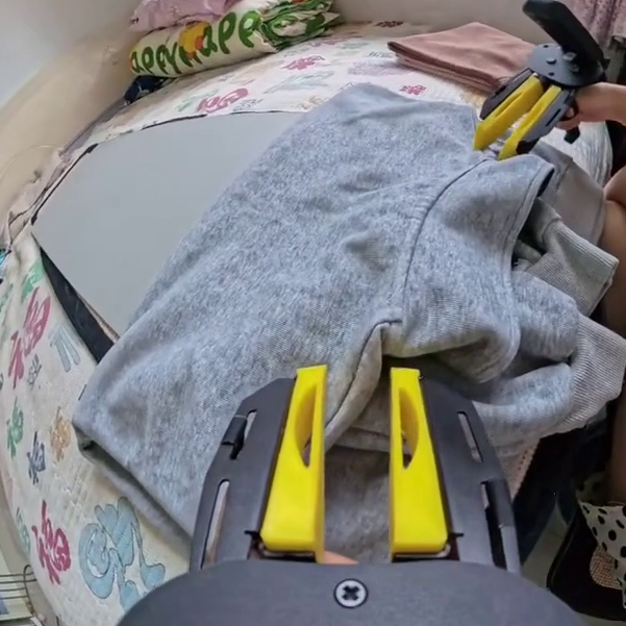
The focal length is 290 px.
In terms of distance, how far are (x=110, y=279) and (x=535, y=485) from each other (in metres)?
0.66

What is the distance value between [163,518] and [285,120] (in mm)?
672

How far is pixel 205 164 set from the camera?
0.53 metres

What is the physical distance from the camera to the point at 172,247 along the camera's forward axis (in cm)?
41.8

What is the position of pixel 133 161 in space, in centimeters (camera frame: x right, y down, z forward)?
(-47.5, -40.6, 65.8)

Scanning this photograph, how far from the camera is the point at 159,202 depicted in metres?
0.51

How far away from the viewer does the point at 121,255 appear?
47.4 cm

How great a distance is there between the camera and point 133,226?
50.6cm

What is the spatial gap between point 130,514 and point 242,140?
2.107ft

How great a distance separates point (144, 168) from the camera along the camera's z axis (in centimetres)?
62.3

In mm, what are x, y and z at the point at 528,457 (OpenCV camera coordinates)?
(186, 121, 186)

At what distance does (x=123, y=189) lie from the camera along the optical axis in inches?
23.78

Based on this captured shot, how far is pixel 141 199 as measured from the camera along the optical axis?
0.55 m

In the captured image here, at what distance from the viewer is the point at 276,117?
21.81 inches

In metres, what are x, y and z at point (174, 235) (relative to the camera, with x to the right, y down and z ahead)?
(-0.216, -0.124, 0.434)
